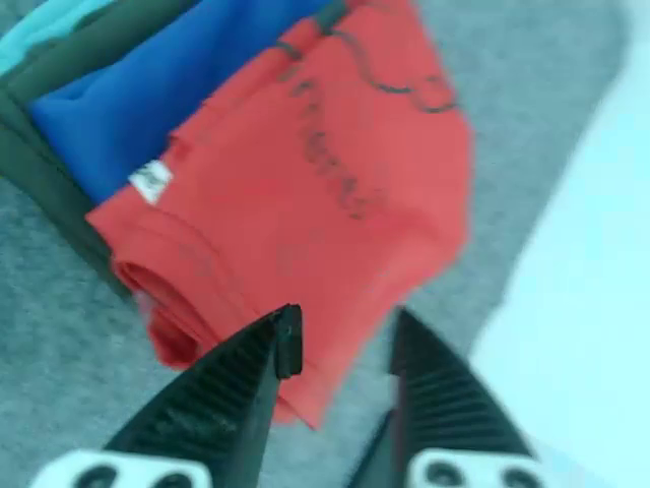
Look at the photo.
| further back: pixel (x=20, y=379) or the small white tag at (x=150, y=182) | Pixel (x=20, y=379) |
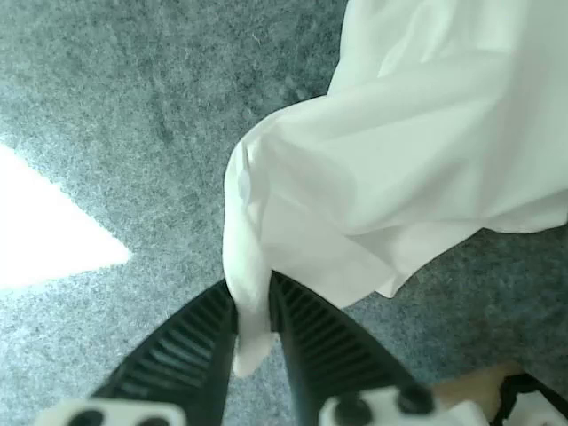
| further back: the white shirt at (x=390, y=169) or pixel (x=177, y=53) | Pixel (x=177, y=53) |
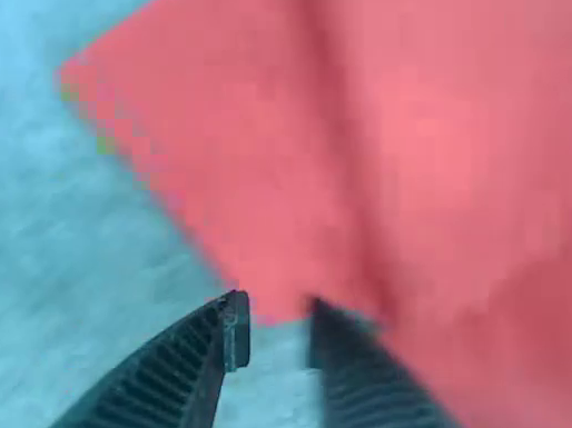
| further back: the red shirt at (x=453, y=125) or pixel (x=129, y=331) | Pixel (x=129, y=331) |
